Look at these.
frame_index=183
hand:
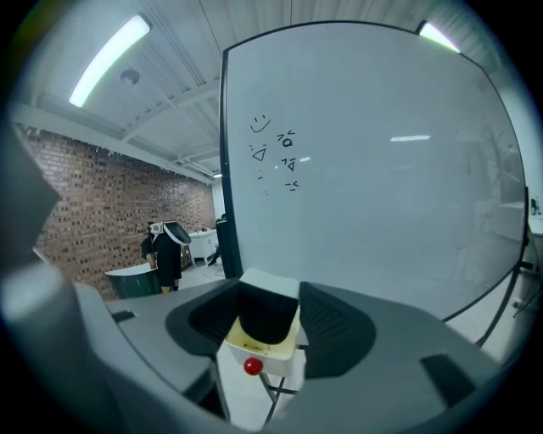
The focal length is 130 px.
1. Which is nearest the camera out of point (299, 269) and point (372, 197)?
point (372, 197)
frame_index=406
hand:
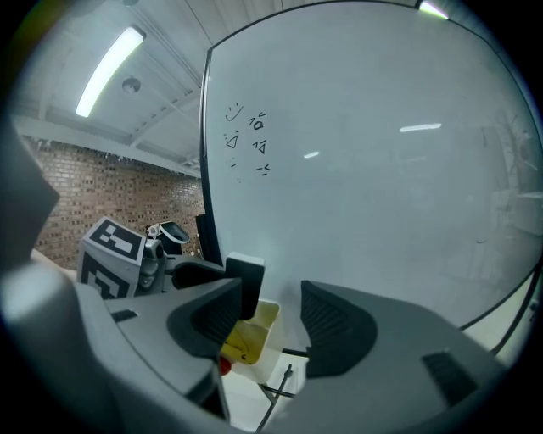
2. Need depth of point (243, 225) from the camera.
roughly 0.204m
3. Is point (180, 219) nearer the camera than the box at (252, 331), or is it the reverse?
the box at (252, 331)
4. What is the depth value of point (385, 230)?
roughly 0.124m
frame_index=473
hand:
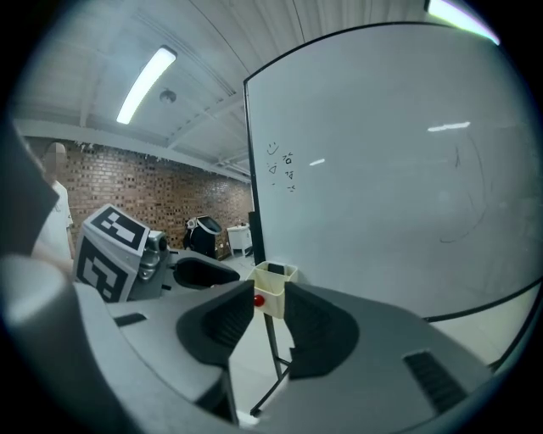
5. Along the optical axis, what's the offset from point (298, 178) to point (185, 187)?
roughly 2.200m
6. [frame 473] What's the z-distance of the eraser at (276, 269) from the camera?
roughly 0.346m
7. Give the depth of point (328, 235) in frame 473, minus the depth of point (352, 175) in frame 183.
0.110m
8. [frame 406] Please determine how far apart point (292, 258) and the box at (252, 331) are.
roughly 0.133m
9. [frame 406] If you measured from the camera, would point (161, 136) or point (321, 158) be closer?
point (321, 158)
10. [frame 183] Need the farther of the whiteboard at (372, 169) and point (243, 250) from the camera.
point (243, 250)
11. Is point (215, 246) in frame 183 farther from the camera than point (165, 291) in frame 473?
yes
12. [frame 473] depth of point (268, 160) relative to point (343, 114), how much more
roughly 0.133m
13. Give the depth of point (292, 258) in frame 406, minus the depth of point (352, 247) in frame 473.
-0.079m
